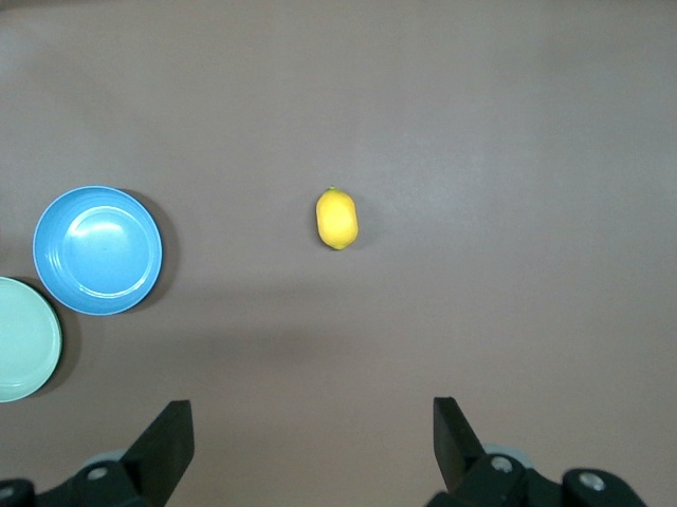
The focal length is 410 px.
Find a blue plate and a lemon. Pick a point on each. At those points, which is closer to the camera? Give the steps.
Blue plate: pixel (98, 250), depth ≈ 63.8 cm
Lemon: pixel (336, 219), depth ≈ 57.0 cm
Compare the depths: 57.0 < 63.8
Closer: lemon
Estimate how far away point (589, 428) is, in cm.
64.7
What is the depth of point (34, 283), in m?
0.652
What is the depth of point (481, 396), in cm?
64.7
